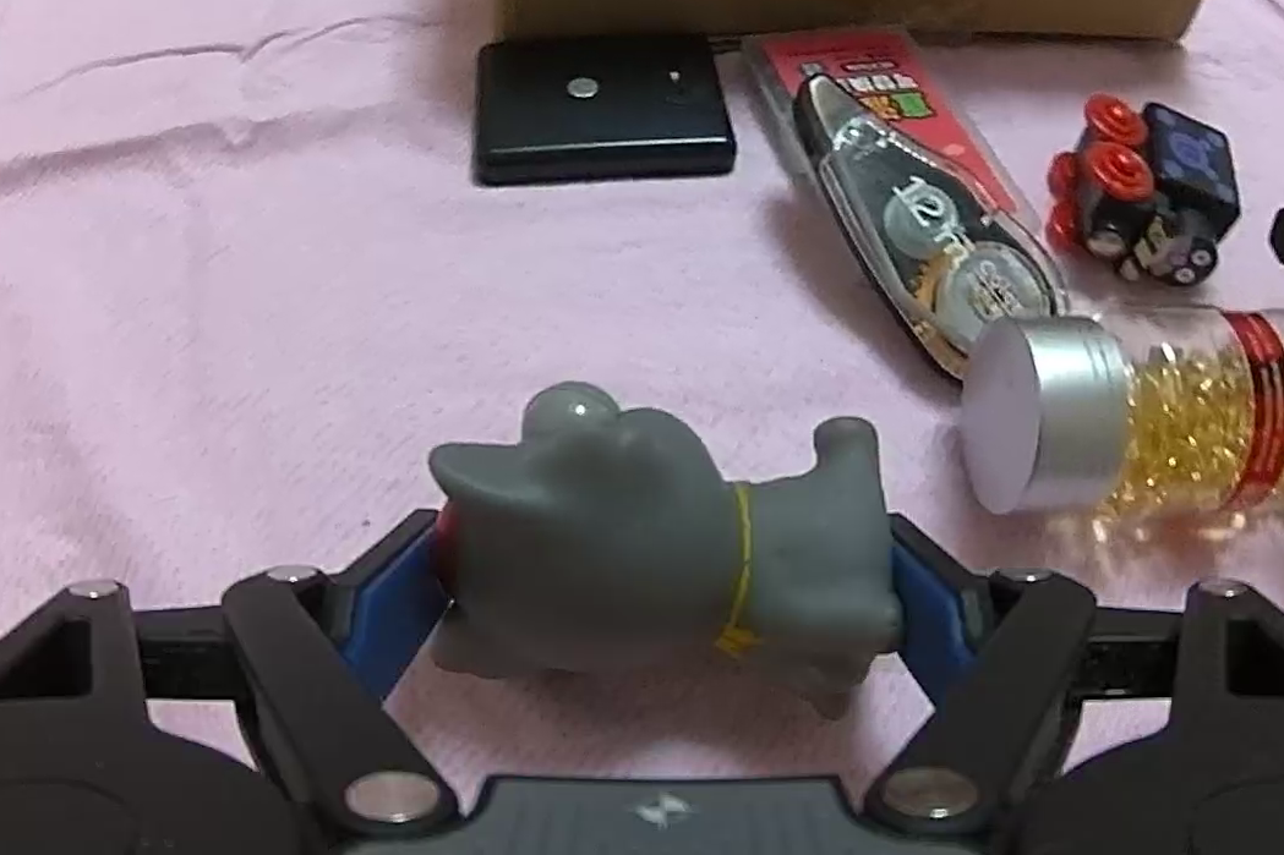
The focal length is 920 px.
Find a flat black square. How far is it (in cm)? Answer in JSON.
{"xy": [606, 109], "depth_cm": 24.0}
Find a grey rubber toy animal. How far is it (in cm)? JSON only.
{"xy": [661, 543], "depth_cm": 12.4}
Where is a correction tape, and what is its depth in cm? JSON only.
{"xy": [930, 237], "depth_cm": 20.1}
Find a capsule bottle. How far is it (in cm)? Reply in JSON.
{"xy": [1163, 421], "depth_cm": 15.4}
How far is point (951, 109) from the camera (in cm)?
24.8
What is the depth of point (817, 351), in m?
0.207
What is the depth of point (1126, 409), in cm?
15.4
